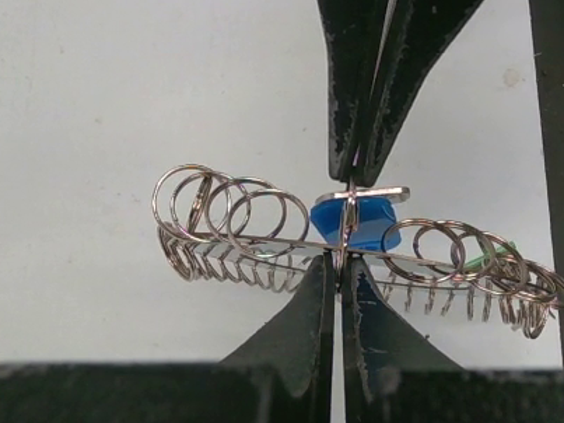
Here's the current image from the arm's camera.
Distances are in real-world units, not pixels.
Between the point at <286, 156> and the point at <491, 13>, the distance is 6.7 inches.
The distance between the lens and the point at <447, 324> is 12.7 inches.
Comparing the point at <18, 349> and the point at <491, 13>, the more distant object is the point at <18, 349>.
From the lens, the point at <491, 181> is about 13.0 inches away.
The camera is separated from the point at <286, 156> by 15.0 inches.
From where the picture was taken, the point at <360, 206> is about 5.9 inches away.
